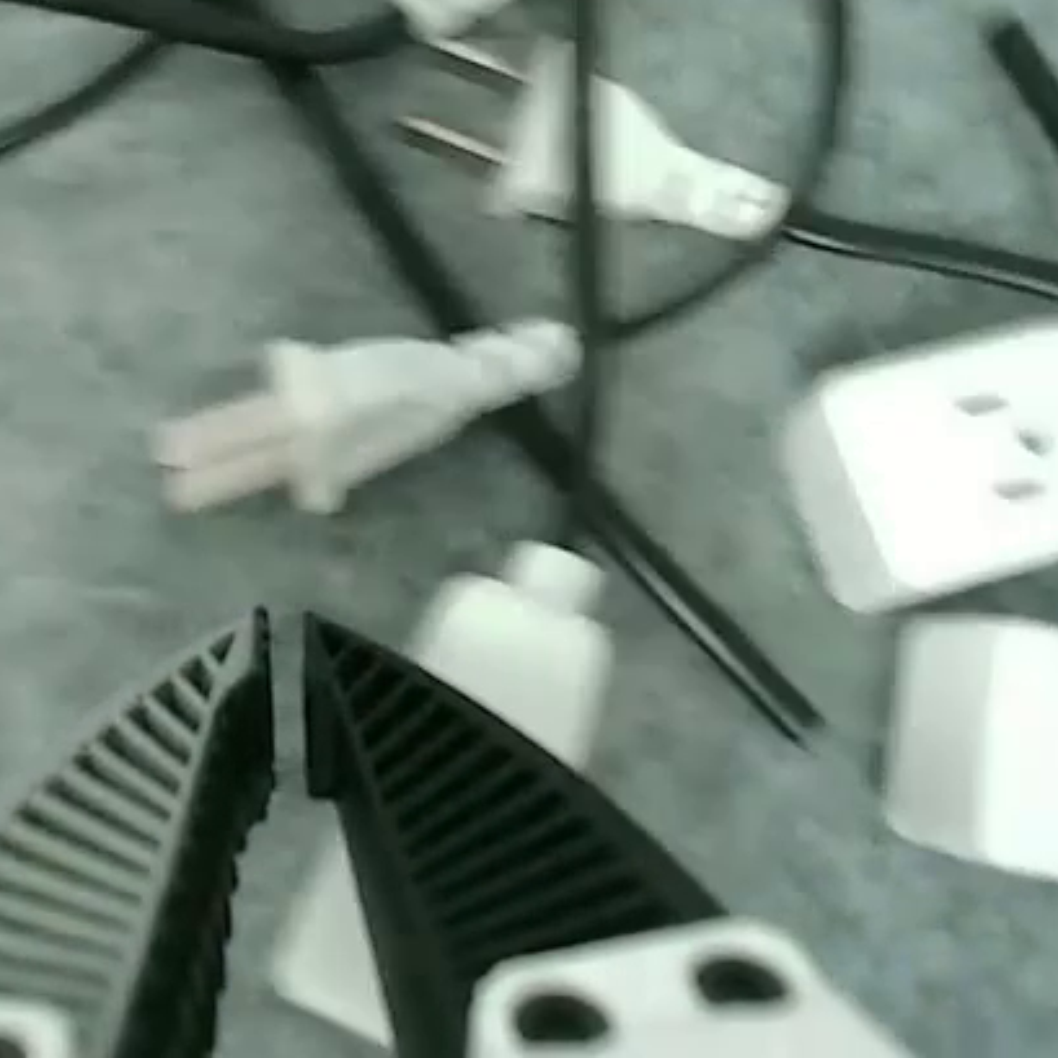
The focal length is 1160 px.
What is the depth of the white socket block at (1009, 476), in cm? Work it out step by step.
True size ~ 3.1 cm
Edge pixels: (973, 338), (1034, 568)
Apparent size = sqrt((1034 - 973)**2 + (568 - 338)**2) = 238 px
Distance = focal length * true size / apparent size = 1160 * 3.1 / 238 = 15.1 cm
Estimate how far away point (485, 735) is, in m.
0.103
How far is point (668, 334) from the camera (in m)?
0.168
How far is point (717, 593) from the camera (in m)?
0.164
